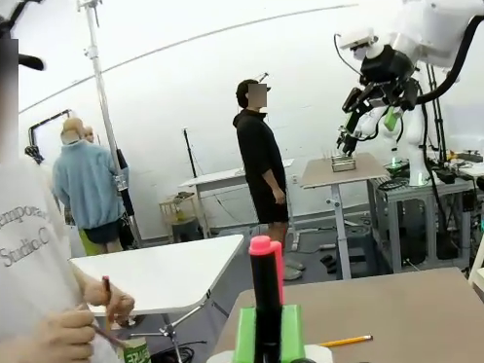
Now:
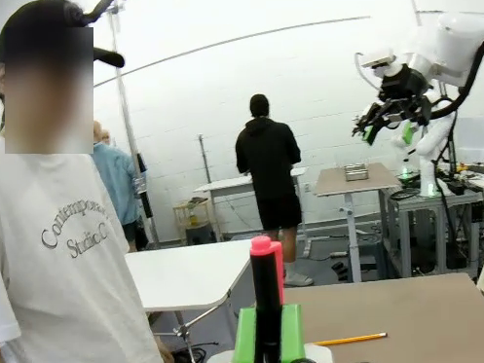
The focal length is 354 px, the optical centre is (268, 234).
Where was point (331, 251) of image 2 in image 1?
[320, 244]
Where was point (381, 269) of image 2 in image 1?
[370, 260]
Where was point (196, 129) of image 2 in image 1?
[181, 123]
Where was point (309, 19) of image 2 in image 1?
[293, 9]
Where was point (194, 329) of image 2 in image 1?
[180, 328]
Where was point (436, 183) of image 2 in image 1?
[426, 172]
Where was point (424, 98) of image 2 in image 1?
[408, 81]
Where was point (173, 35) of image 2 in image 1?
[156, 29]
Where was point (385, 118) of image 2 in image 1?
[366, 103]
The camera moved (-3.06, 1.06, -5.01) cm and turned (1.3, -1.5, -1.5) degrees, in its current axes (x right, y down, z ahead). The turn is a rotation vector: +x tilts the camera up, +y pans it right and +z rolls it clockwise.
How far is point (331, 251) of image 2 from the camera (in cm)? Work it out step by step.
Match in image 1: (320, 244)
Lens distortion: small
Corrected for the turn = (320, 244) rotated by (-1.3, 1.5, 1.5) degrees = (329, 254)
Shift in y = 254 - 251 = 3 px, too small to triangulate
Estimated depth ≈ 370.6 cm
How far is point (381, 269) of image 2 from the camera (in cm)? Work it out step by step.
Match in image 1: (370, 260)
Lens distortion: small
Corrected for the turn = (370, 260) rotated by (-1.3, 1.5, 1.5) degrees = (380, 271)
Shift in y = 271 - 269 = 2 px, too small to triangulate
Estimated depth ≈ 251.7 cm
